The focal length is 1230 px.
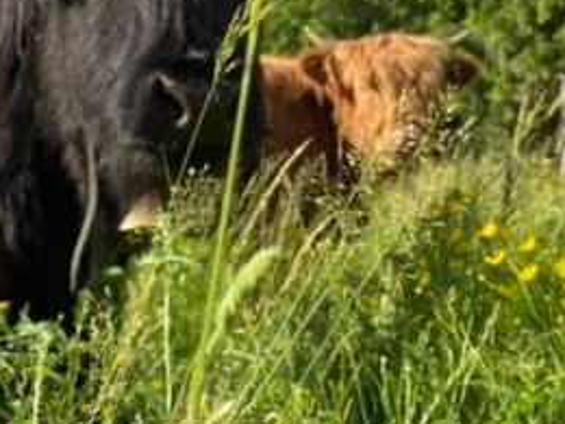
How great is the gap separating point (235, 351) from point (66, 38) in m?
1.30

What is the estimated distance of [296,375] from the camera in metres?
2.99

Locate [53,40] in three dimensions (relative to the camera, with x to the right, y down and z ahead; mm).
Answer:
(-639, -482, 3396)

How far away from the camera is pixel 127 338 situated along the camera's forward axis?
1.71 m

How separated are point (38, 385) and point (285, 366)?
678 mm

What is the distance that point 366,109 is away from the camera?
7.53 m

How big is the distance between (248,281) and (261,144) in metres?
2.42

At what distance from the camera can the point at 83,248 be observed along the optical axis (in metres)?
3.38

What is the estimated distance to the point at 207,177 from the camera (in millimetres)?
3152

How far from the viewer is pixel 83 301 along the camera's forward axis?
2.69 metres

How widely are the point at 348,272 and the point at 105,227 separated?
0.90 m

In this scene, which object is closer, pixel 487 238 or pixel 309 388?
pixel 309 388

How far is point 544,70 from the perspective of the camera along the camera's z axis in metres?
20.2

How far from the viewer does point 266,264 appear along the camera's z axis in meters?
1.08

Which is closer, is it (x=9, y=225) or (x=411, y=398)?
(x=411, y=398)

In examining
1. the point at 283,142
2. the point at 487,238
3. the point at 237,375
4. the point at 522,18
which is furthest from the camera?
the point at 522,18

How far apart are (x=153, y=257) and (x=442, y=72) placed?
5.73 metres

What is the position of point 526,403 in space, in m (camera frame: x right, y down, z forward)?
(0.47, 0.37, 2.57)

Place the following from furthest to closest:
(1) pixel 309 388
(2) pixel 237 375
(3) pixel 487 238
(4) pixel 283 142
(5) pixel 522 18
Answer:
(5) pixel 522 18 → (4) pixel 283 142 → (3) pixel 487 238 → (1) pixel 309 388 → (2) pixel 237 375

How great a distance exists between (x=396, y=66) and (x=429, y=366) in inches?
189

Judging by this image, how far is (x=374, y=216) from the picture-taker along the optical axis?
431 centimetres

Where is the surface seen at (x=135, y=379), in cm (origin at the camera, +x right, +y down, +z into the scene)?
(-30, 34, 253)

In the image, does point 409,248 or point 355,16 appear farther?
point 355,16
